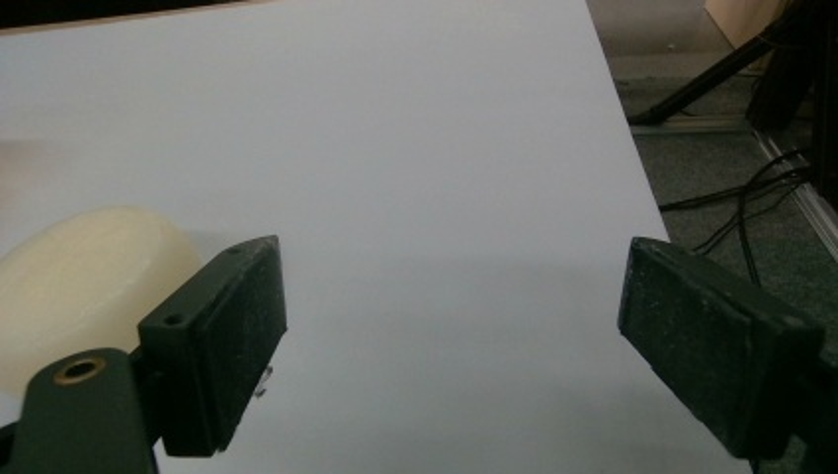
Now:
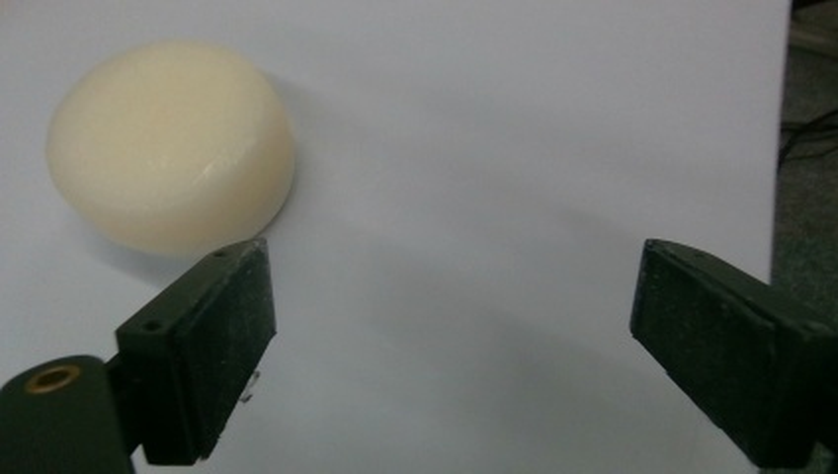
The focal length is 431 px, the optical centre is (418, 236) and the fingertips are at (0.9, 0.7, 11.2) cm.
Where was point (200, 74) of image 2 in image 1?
[106, 226]
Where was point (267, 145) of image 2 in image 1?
[165, 262]
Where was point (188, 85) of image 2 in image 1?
[94, 237]
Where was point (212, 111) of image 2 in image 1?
[113, 249]
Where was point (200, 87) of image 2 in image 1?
[104, 235]
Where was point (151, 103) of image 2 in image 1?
[58, 259]
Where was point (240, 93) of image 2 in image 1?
[140, 231]
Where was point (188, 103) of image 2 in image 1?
[92, 250]
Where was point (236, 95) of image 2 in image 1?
[136, 233]
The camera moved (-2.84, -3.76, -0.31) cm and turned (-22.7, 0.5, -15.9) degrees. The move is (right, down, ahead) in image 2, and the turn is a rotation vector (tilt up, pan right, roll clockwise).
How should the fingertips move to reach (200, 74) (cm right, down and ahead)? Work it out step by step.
In image 1: (106, 226)
Lens distortion: small
Corrected for the turn = (106, 226) rotated by (22.7, -0.5, 15.9) degrees = (98, -59)
Parallax in y = -59 - 74 = -133 px
Pixels from centre = -59 - 236 = -295 px
Depth = (focal length * move down - pixels from centre * move ahead) / parallax = (431 * (-3.76) - (-295) * (-0.31)) / (-133) = (-1620.56 - 91.45) / (-133) = -1712.01 / (-133) = 12.9 cm
Right of the camera = (x - centre x) * depth / focal length = (200 - 418) * 12.9 / 431 = -6.5 cm
Down from the camera = (y - centre y) * depth / focal length = (74 - 236) * 12.9 / 431 = -4.8 cm
From the fingertips = (right, down, depth) - fingertips = (-6.5, -4.8, 12.9) - (0.9, 0.7, 11.2) = (-7.4, -5.5, 1.7) cm
Between the fingers? no
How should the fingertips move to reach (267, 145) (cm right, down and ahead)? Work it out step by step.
In image 1: (165, 262)
Lens distortion: small
Corrected for the turn = (165, 262) rotated by (22.7, -0.5, 15.9) degrees = (164, 6)
Parallax in y = 6 - 145 = -139 px
Pixels from centre = 6 - 236 = -230 px
Depth = (focal length * move down - pixels from centre * move ahead) / parallax = (431 * (-3.76) - (-230) * (-0.31)) / (-139) = (-1620.56 - 71.3) / (-139) = -1691.86 / (-139) = 12.2 cm
Right of the camera = (x - centre x) * depth / focal length = (267 - 418) * 12.2 / 431 = -4.3 cm
Down from the camera = (y - centre y) * depth / focal length = (145 - 236) * 12.2 / 431 = -2.6 cm
From the fingertips = (right, down, depth) - fingertips = (-4.3, -2.6, 12.2) - (0.9, 0.7, 11.2) = (-5.2, -3.3, 1.0) cm
Between the fingers? no
